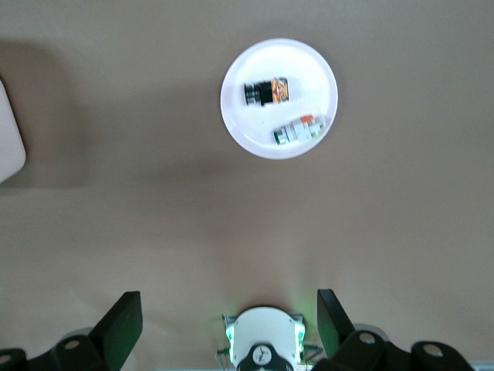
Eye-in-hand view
Please say distance from gripper finger tip until the switch at (267, 91). Measure in inches. Answer: Looks like 14.2 in.
Looking through the gripper camera, what's the vertical distance between the gripper's aim line and the pink plate at (239, 127), in inches? Answer: Should be 4.7 in up.
How far is it, along the gripper's heading, from the fingertips to the pink plate at (239, 127), in inches? Answer: It's 14.0 in.
